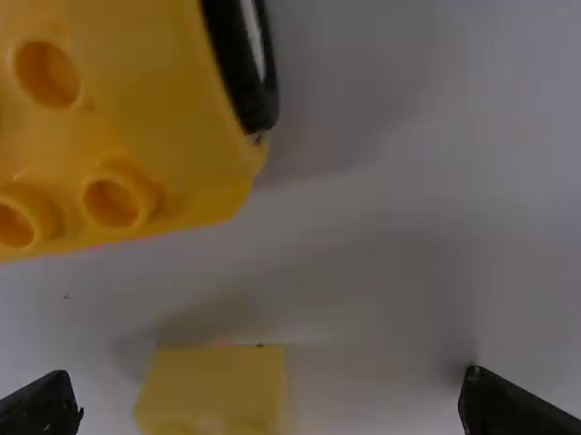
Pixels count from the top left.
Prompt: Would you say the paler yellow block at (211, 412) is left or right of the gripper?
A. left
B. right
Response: A

